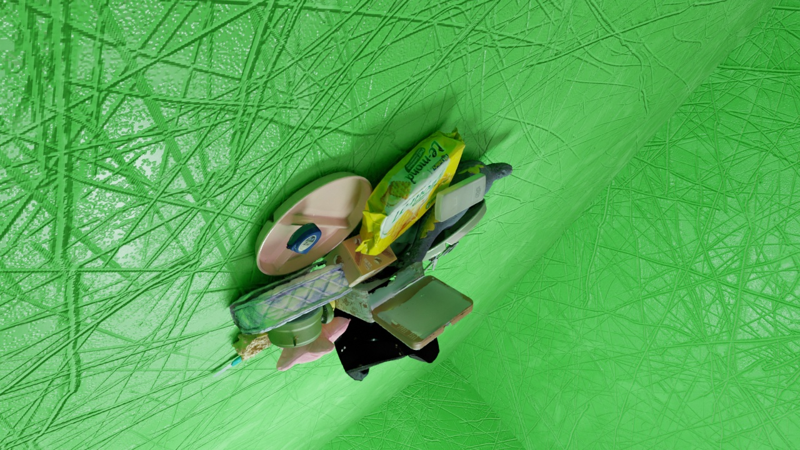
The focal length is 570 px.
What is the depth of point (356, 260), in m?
1.076
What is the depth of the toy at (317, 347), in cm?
124.8
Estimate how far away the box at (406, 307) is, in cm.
118.7
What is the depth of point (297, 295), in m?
0.987
